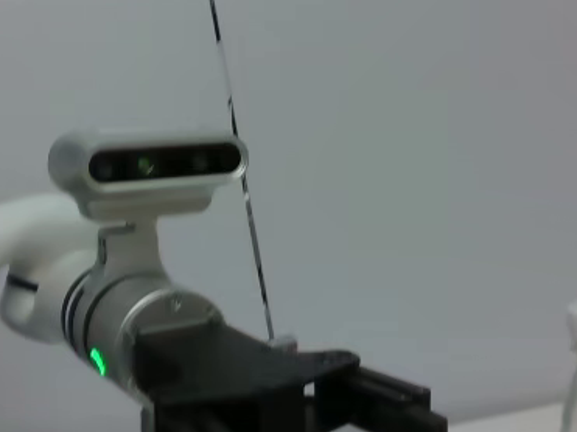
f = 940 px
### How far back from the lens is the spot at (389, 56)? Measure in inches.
32.4

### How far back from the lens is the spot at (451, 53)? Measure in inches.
32.6

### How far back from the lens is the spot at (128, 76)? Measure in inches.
31.4

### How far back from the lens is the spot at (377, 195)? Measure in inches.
32.8

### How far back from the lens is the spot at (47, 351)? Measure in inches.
31.7

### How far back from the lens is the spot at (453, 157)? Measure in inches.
32.9

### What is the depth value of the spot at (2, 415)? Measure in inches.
31.7

